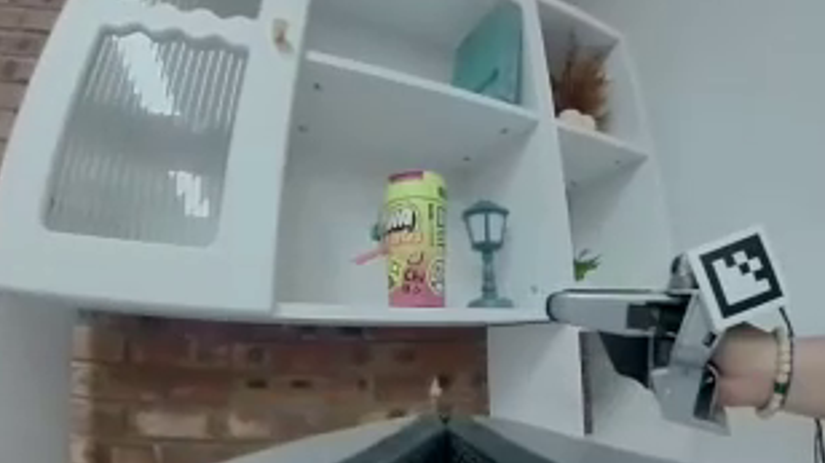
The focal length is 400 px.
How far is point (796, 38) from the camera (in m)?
0.66
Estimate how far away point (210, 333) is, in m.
0.61
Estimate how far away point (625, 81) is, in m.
0.84
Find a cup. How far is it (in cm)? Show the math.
Location: (411, 242)
Opposite edges: (412, 172), (412, 306)
Span in pixels = 306 − 172 = 134 px
True span ≈ 16.7 cm
Distance = focal length × true span / span in pixels = 400 × 16.7 / 134 = 49.9 cm
